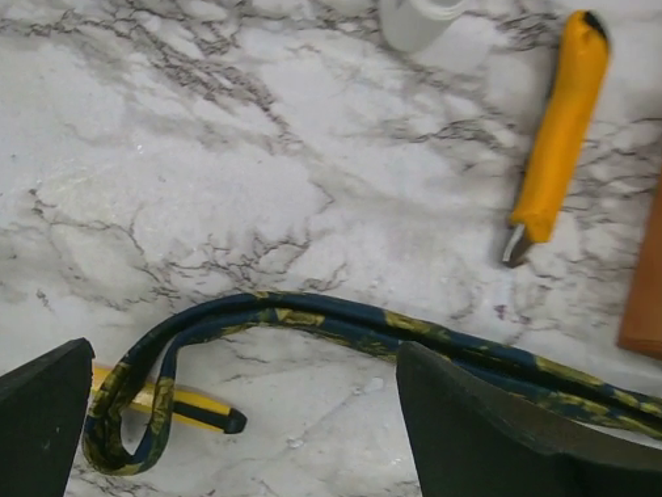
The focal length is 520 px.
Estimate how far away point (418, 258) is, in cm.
29.2
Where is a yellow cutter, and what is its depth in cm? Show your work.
Location: (584, 49)
Edge pixels: (527, 250), (594, 16)
Size in pixels = √((594 - 527)² + (250 - 16)²) = 243 px
True size ≈ 13.2 cm
Distance from the camera = focal length × true size / size in pixels = 520 × 13.2 / 243 = 28.2 cm
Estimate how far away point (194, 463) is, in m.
0.28
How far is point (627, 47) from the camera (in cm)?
30.8
